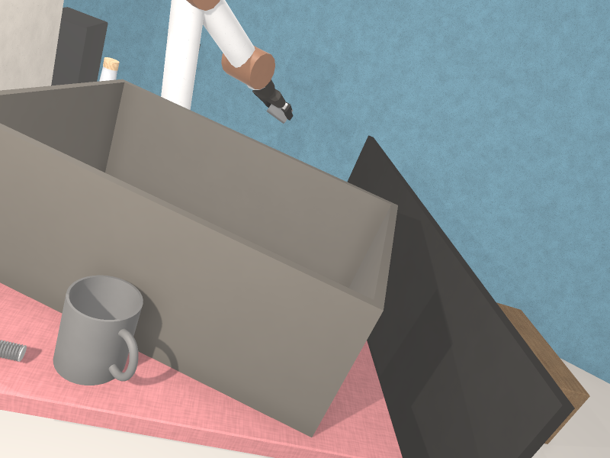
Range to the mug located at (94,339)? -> 53.1 cm
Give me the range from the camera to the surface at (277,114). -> 136.8 cm
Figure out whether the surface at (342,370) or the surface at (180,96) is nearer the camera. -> The surface at (342,370)
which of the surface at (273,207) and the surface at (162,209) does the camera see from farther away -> The surface at (273,207)
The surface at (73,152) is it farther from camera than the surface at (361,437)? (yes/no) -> Yes
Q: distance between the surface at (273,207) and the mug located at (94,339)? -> 47.8 cm
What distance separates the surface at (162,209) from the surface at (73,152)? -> 42.3 cm
